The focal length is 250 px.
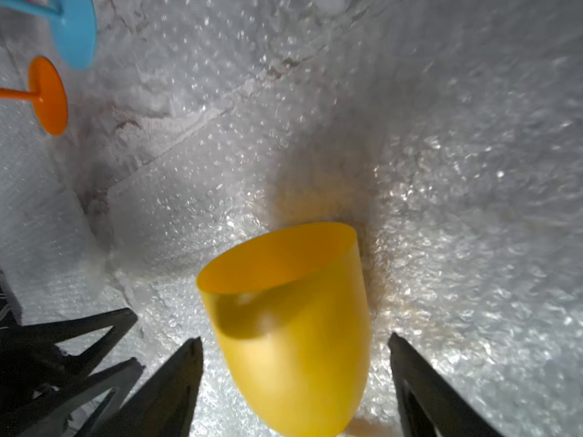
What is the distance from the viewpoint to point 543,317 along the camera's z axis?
0.120 m

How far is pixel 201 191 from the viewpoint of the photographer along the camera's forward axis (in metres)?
0.206

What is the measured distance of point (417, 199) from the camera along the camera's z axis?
13.3 cm

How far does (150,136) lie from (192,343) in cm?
18.9

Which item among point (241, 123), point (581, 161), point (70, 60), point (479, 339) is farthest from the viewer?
point (70, 60)

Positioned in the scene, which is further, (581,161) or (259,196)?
(259,196)

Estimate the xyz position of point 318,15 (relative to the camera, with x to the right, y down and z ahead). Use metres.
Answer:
(0.015, -0.106, 0.135)

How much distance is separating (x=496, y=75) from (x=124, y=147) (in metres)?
0.284

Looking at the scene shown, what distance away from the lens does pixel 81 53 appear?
234mm

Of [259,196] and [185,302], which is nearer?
[259,196]

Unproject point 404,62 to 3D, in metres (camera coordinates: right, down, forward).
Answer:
(0.057, -0.073, 0.122)

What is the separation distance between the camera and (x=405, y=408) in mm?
83

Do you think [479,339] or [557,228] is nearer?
[557,228]

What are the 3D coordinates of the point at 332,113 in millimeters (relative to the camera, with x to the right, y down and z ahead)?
(24, -58, 144)

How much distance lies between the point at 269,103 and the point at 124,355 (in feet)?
1.205

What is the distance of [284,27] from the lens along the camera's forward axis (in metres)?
0.145

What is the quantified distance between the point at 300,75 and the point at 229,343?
140 mm

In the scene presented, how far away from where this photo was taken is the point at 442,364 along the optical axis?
0.148 meters

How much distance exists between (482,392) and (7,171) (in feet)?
1.958

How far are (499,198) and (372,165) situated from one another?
0.206 feet

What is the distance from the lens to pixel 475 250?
0.127 metres

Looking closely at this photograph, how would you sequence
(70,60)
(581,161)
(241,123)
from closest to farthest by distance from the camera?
1. (581,161)
2. (241,123)
3. (70,60)

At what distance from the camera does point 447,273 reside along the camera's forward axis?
0.443 feet
